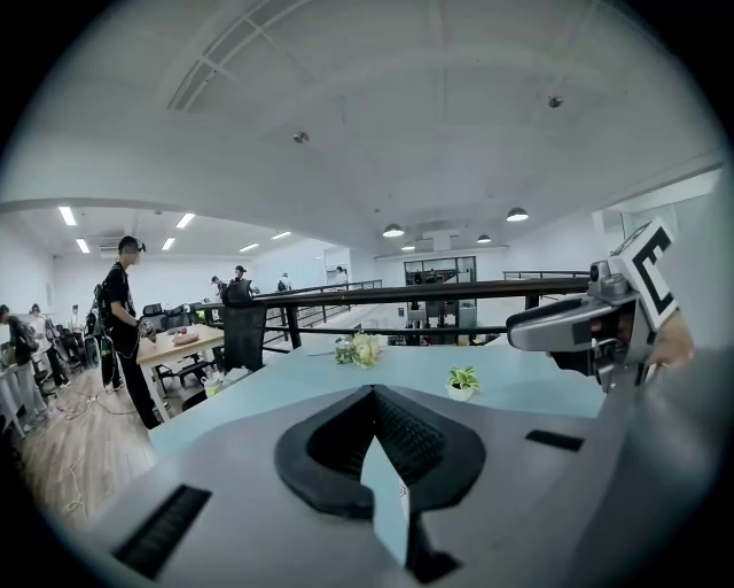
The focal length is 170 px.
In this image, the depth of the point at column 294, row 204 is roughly 277 cm.
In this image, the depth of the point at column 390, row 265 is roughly 643 cm.
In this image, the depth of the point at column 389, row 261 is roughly 640 cm.
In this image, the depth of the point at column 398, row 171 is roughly 320 cm.
